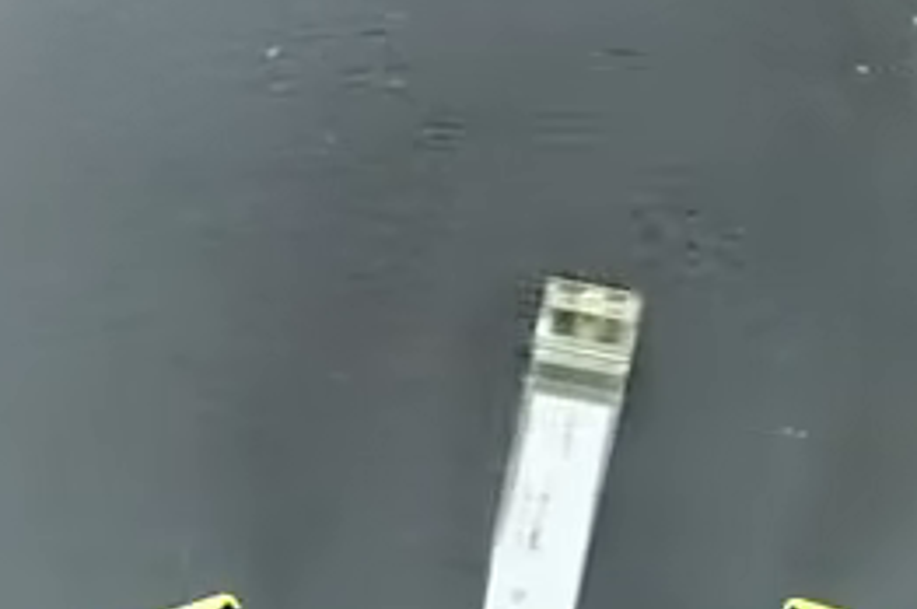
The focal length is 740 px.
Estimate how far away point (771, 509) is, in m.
0.120
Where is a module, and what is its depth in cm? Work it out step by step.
Position in the image: (558, 460)
Opposite edges: (511, 452), (607, 471)
Span in the image = sqrt((607 - 511)^2 + (471 - 452)^2) = 98 px
Physical span: about 1.5 cm
Depth = focal length * physical span / span in the image = 740 * 1.5 / 98 = 11.3 cm
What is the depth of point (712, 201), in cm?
11.8
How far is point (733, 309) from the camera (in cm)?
11.9
